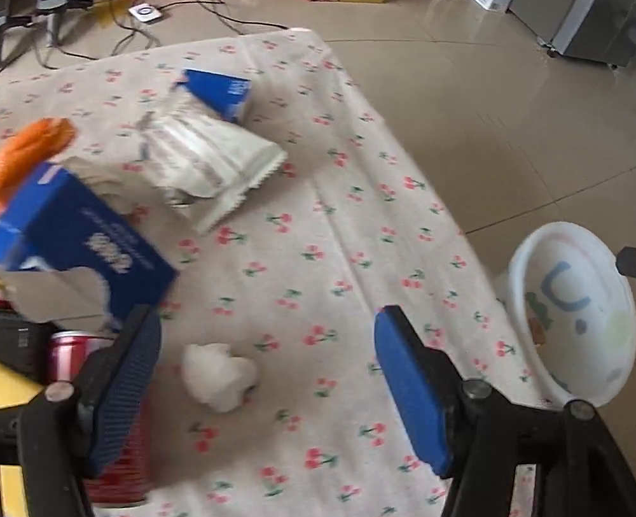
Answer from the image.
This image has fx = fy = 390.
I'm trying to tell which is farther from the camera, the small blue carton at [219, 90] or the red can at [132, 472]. The small blue carton
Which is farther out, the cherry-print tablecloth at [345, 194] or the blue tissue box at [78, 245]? The cherry-print tablecloth
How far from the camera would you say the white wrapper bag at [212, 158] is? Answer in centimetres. 23.2 centimetres
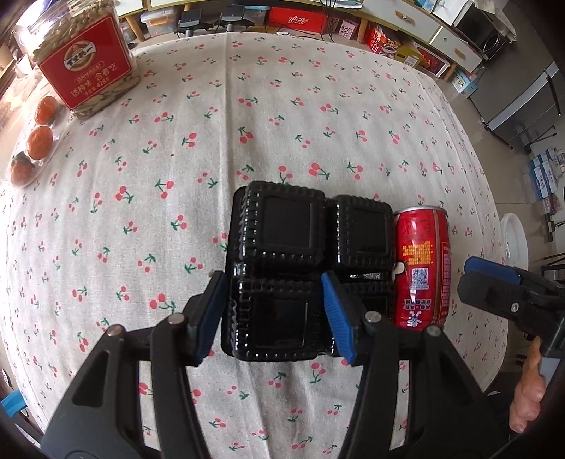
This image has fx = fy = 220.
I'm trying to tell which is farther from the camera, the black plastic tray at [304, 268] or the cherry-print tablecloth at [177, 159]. The cherry-print tablecloth
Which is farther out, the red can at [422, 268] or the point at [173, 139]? The point at [173, 139]
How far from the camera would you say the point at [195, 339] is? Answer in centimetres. 6.7 centimetres
